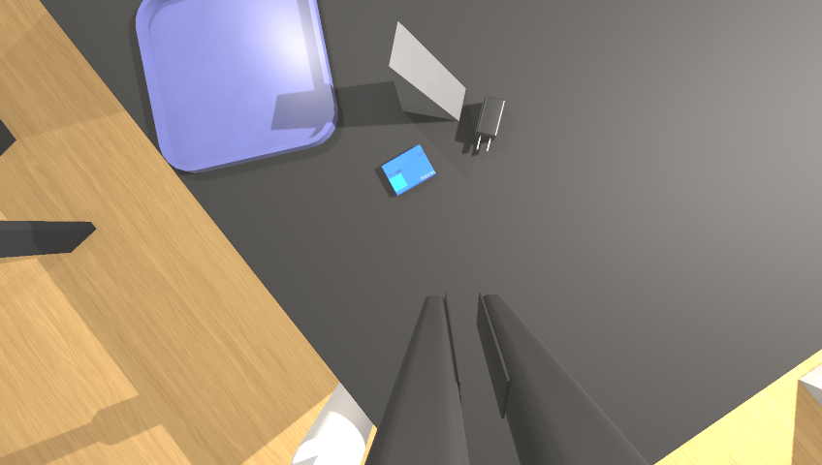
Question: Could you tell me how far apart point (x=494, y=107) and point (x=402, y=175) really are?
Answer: About 142 millimetres

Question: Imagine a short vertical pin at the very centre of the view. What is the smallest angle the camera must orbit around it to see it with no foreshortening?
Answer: About 85°

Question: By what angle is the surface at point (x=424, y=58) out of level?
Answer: About 57°

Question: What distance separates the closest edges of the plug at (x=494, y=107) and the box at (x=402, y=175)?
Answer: About 60 millimetres

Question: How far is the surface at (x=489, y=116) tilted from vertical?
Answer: About 90°

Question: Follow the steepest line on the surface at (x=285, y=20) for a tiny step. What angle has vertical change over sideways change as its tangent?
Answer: About 0°

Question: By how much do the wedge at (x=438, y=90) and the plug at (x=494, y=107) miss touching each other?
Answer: About 25 millimetres

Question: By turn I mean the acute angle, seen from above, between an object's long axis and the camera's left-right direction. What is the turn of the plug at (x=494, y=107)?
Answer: About 76°

